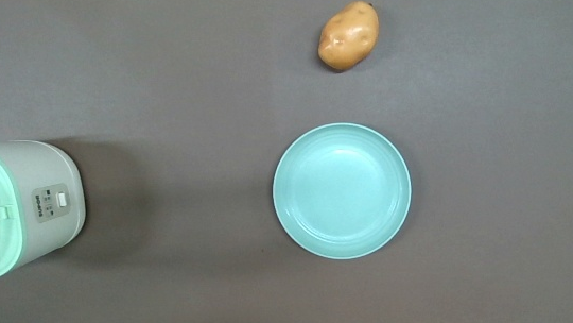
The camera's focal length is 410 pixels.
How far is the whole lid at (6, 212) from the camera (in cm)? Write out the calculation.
Physical size ≈ 12.2 cm
Edge pixels: (6, 168), (6, 272)
Apparent size = 272 − 168 = 104 px
Distance from the camera = focal length × physical size / apparent size = 410 × 12.2 / 104 = 48.1 cm
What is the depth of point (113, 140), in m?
0.599
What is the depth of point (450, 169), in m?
0.600
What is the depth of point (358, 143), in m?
0.582
